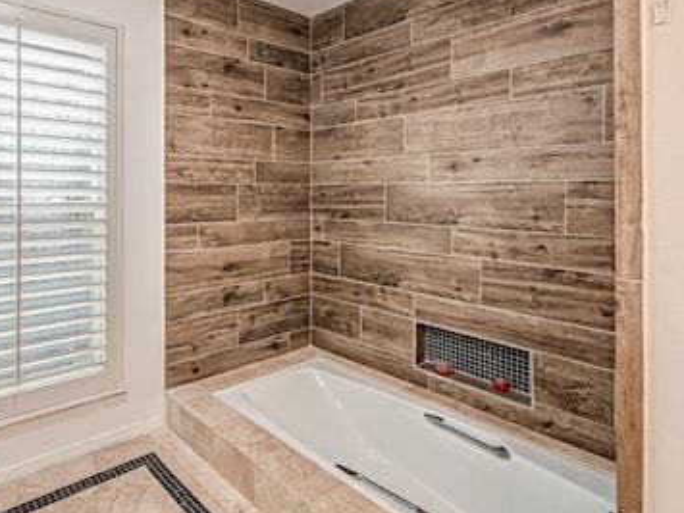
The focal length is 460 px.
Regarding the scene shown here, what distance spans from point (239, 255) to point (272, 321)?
51 centimetres

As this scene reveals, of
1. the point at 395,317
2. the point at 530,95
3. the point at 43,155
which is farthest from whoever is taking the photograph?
the point at 395,317

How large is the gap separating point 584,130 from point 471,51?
0.66 metres

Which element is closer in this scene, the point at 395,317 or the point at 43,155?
the point at 43,155

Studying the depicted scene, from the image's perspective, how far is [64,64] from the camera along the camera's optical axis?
1.87 meters

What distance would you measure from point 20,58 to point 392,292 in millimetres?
2202

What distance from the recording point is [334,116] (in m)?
2.95

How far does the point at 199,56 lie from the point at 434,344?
2.05 metres

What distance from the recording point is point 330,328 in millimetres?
3120

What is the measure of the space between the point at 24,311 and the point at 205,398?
3.30 ft

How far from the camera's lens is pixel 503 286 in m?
2.36

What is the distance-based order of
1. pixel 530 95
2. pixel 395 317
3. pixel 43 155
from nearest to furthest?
pixel 43 155 → pixel 530 95 → pixel 395 317

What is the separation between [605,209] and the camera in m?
2.06

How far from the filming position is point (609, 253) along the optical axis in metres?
2.07

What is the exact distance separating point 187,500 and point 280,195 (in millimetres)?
1762

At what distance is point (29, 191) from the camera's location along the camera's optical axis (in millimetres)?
1789

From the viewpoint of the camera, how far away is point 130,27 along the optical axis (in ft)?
6.97

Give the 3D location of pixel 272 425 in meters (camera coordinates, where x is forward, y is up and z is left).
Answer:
(2.19, -0.79, 0.35)

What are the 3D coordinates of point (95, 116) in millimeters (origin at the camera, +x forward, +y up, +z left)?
(2004, 673, 1192)

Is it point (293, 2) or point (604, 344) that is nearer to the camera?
point (604, 344)

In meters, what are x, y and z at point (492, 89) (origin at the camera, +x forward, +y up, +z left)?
(2.31, 0.79, -0.67)

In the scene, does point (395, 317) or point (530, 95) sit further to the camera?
point (395, 317)

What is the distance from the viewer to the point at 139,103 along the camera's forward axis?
86.1 inches
